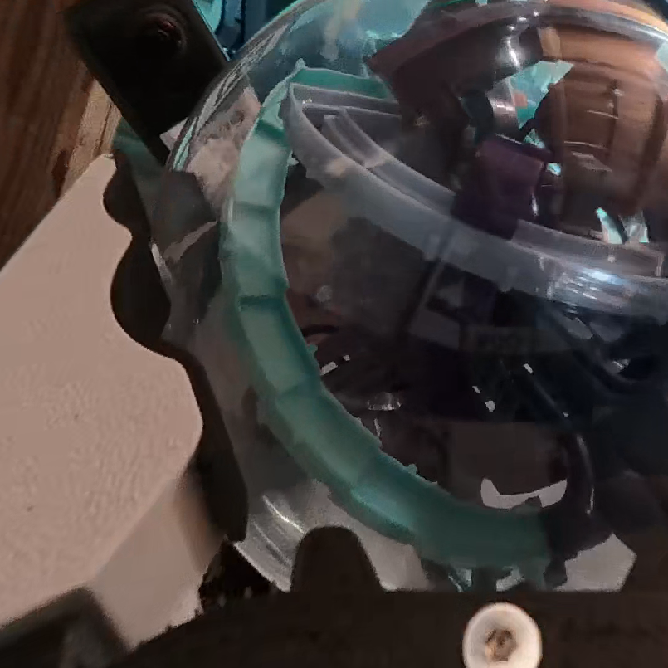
Which object lies further away from the lens, the spot at pixel (164, 189) or the spot at pixel (132, 309)?
the spot at pixel (164, 189)
how far is it the spot at pixel (164, 189) to the spot at pixel (353, 494)
Use inches.
3 inches
At what distance from the camera does the spot at pixel (552, 124) appear (inches)?
4 inches
How far is the spot at pixel (49, 90) from where the picture was taken (inches)?
33 inches
Let me know the depth of the spot at pixel (506, 356). Use inches.
4 inches
